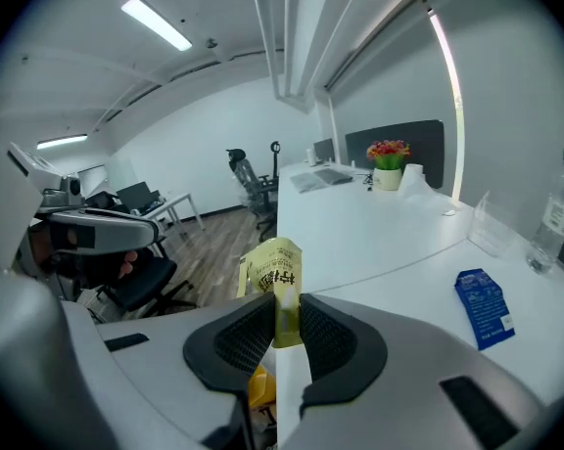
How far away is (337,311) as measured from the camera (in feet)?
0.24

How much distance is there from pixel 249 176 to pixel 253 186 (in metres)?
0.14

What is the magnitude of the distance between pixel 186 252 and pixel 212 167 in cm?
179.0

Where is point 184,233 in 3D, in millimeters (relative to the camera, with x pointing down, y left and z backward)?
(175, 1999, -2751)

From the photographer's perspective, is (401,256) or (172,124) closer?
(401,256)

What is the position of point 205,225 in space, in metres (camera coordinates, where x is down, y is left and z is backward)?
(0.013, 1.585, -2.880)

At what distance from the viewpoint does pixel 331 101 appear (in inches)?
63.93

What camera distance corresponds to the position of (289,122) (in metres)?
2.47

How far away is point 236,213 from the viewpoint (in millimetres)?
3049

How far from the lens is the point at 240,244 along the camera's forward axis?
1.92 m

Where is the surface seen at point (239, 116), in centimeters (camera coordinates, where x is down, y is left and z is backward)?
(-206.2, 83.0, -240.9)

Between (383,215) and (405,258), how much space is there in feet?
0.57

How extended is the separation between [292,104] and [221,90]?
1402 millimetres

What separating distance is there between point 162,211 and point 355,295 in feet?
7.69

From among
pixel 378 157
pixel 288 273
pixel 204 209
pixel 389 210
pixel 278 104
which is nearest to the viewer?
pixel 288 273

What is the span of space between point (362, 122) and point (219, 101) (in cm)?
267.4

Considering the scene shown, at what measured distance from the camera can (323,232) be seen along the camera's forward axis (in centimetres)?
35.8

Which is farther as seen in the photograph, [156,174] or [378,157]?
[156,174]

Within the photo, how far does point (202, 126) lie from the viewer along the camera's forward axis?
243.8cm

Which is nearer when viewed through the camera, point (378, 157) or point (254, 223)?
point (378, 157)

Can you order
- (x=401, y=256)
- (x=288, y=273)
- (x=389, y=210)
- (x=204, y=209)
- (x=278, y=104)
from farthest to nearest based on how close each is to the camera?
(x=204, y=209), (x=278, y=104), (x=389, y=210), (x=401, y=256), (x=288, y=273)

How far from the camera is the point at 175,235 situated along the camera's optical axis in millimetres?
2784

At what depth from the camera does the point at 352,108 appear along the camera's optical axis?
1194 mm
